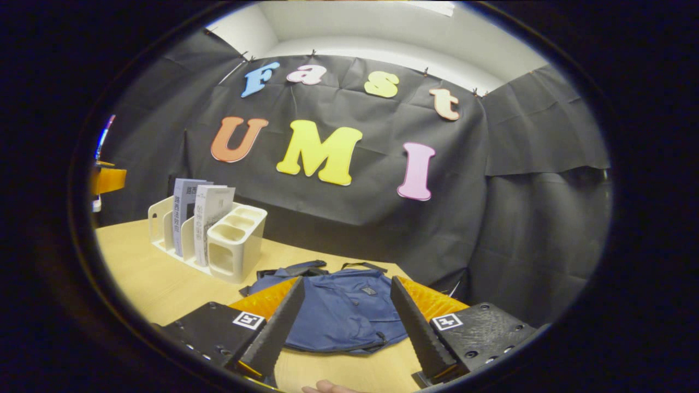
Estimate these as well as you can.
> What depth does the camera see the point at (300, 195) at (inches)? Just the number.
29.8
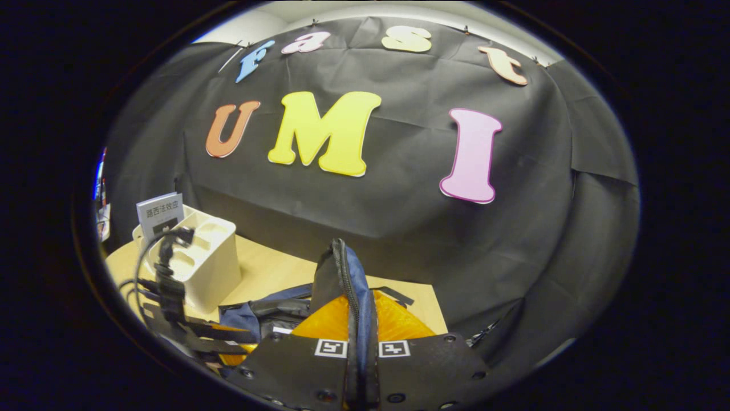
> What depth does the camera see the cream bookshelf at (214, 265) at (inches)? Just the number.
12.3
